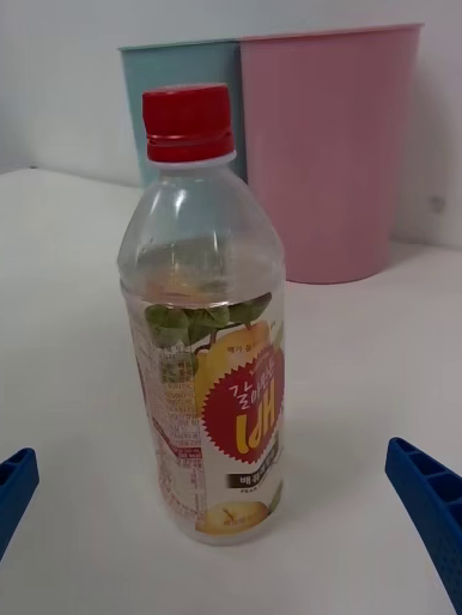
### At which pixel can you see the bottle, and how far away, in mm?
[204, 333], 174 mm

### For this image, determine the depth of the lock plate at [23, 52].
I don't see any lock plate in this image.

### Estimate the distance from the camera to the spot at [247, 360].
Close to 184 mm.

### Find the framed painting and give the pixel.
I'd need a view that shows the framed painting, and this one doesn't.

